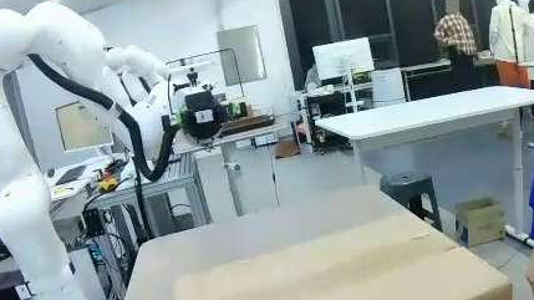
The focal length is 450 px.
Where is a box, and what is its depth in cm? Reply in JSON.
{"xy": [479, 217], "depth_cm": 233.1}
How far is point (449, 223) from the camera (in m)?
2.704
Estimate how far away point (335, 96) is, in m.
5.034
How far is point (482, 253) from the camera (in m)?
2.281
